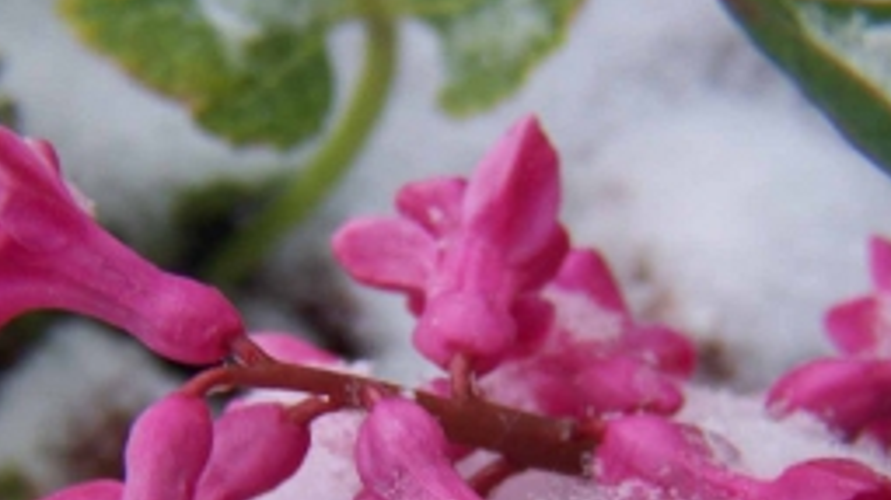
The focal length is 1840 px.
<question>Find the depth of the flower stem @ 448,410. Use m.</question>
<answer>0.140 meters</answer>
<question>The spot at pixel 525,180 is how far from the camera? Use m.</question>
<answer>0.150 meters</answer>
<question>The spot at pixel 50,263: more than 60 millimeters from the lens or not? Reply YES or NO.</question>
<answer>YES</answer>
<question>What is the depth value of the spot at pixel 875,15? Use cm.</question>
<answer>13.3 centimeters</answer>
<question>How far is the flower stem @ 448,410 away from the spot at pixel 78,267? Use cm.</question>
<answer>3.0 centimeters</answer>
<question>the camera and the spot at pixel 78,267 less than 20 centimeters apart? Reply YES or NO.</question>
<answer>YES</answer>
